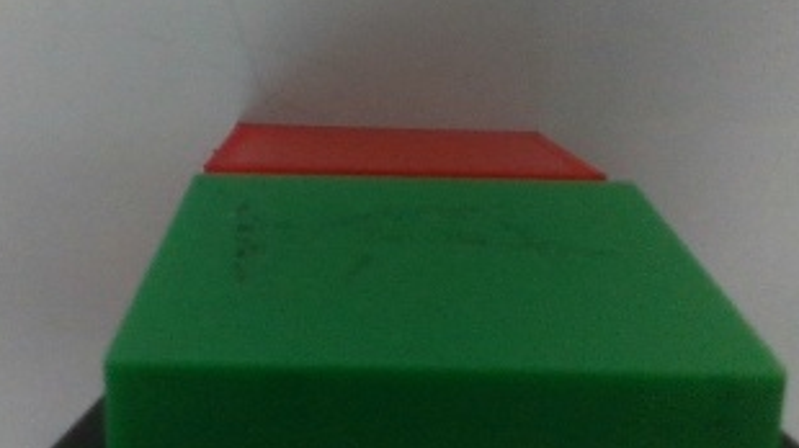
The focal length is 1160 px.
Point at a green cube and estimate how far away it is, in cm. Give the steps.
Location: (447, 379)
Edges: (106, 411), (779, 411)
Size in pixels = 779 − 106 = 673 px
Physical size ≈ 5.2 cm
Depth = focal length × physical size / size in pixels = 1160 × 5.2 / 673 = 9.0 cm
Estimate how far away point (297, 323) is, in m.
0.096
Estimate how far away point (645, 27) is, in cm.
18.6
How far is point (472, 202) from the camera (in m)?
0.131
